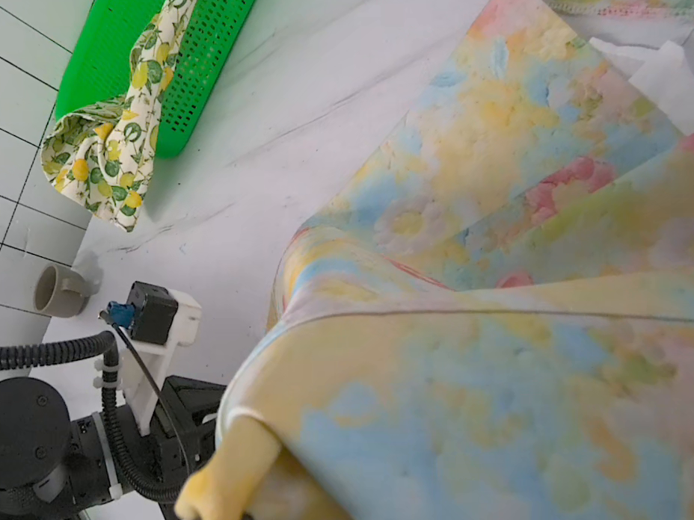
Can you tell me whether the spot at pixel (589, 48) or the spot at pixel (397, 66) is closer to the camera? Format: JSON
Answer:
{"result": "spot at pixel (589, 48)"}
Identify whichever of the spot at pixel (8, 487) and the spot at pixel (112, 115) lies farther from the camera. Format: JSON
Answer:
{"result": "spot at pixel (112, 115)"}
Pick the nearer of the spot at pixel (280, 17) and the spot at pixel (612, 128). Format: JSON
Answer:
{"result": "spot at pixel (612, 128)"}
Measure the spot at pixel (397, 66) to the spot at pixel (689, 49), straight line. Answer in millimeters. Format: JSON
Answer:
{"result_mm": 183}
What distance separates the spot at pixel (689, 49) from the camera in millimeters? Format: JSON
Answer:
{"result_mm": 328}
